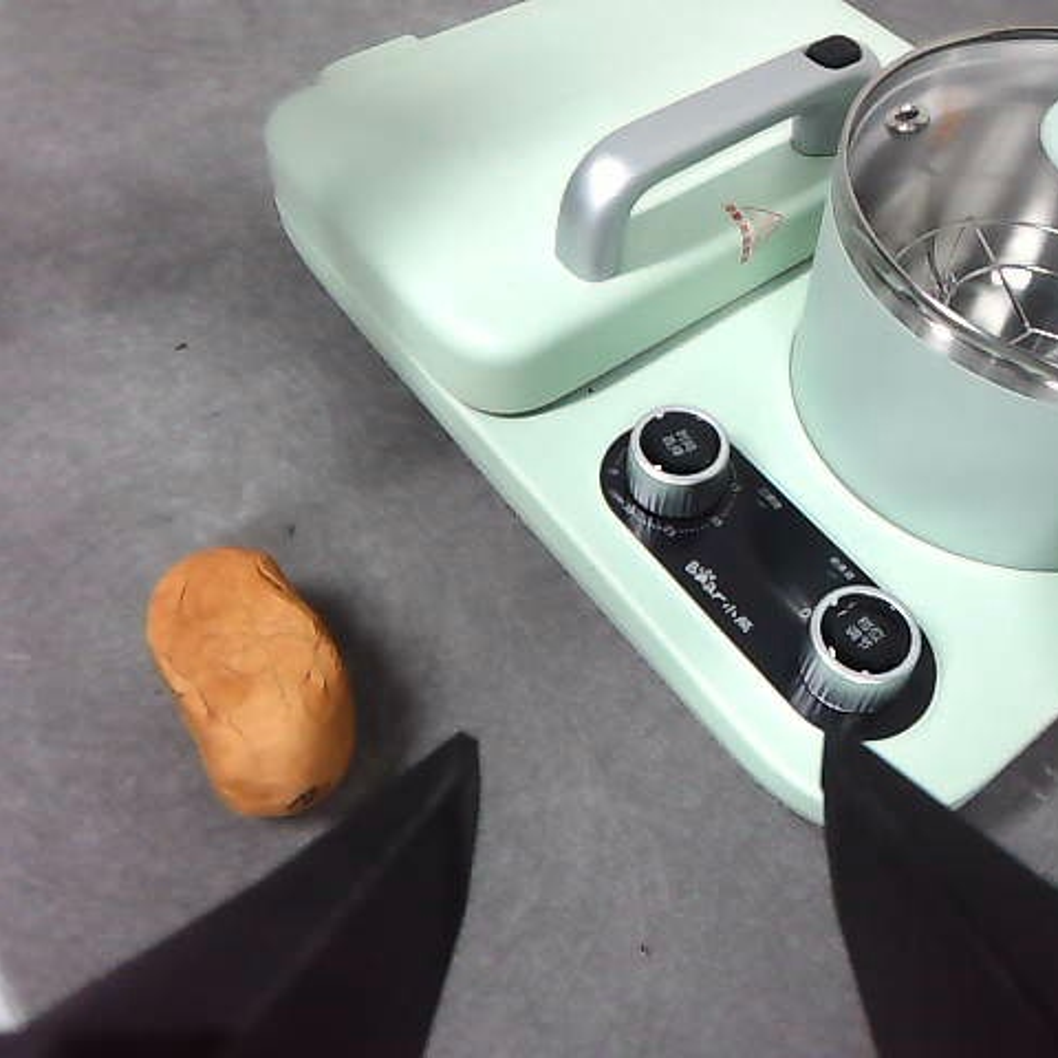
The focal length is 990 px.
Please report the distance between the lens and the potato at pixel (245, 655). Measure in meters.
0.308m

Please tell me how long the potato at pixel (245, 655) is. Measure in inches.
3.6in

